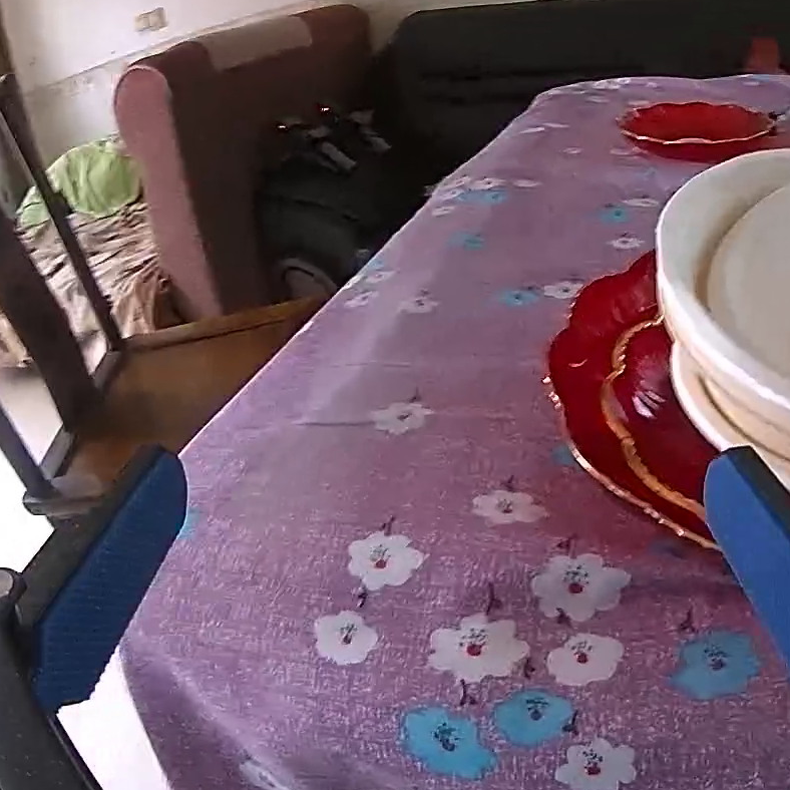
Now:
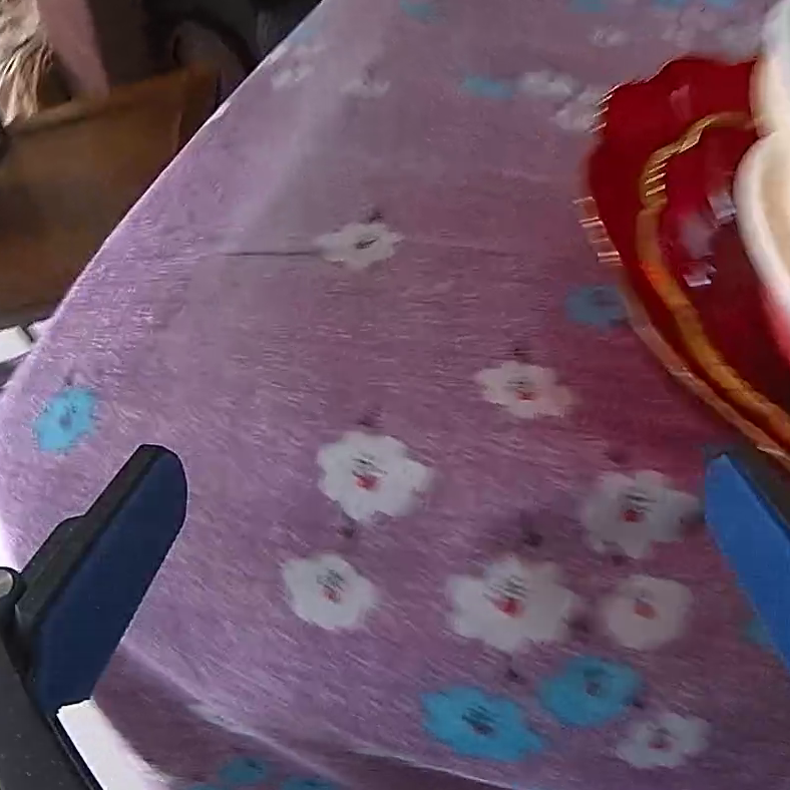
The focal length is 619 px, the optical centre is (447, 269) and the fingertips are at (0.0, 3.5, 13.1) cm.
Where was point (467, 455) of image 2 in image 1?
[455, 546]
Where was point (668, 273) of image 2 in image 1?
[617, 418]
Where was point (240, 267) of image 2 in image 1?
[311, 433]
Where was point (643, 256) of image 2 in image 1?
[597, 407]
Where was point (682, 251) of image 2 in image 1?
[637, 402]
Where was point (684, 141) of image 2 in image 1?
[654, 319]
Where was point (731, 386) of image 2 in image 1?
[657, 491]
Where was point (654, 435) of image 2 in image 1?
[601, 533]
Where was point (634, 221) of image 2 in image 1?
[599, 385]
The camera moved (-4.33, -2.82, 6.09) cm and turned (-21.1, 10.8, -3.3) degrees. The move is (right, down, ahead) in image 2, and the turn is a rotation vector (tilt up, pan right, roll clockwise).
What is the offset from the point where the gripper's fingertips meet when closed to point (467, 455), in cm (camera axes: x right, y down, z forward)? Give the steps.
In image 1: (455, 546)
Lens distortion: too large to triangulate
Estimated depth ~ 14.6 cm
Right of the camera = (x - centre x) * depth / focal length = (467 - 447) * 14.6 / 619 = 0.5 cm
Down from the camera = (y - centre y) * depth / focal length = (455 - 269) * 14.6 / 619 = 4.4 cm
Offset = (right, down, depth) - fingertips = (0.5, 4.4, 14.6) - (0.0, 3.5, 13.1) = (0.5, 0.9, 1.5) cm
Between the fingers? maybe
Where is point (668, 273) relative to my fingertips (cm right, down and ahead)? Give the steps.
In image 1: (617, 418)
Lens distortion: small
With the camera's turn undone = (617, 418) rotated by (21.1, -10.8, 3.3) degrees = (491, 191)
Shift in x = 491 - 668 = -177 px
Pixels from centre = 491 - 447 = 44 px
Depth = (focal length * move right - pixels from centre * move ahead) / shift = (619 * (-4.33) - 44 * 6.09) / (-177) = (-2680.27 - 267.96) / (-177) = -2948.23 / (-177) = 16.7 cm
Right of the camera ~ 6.3 cm
Down from the camera ~ 0.1 cm
Offset = (right, down, depth) - fingertips = (6.3, 0.1, 16.7) - (0.0, 3.5, 13.1) = (6.3, -3.4, 3.6) cm
Between the fingers? no
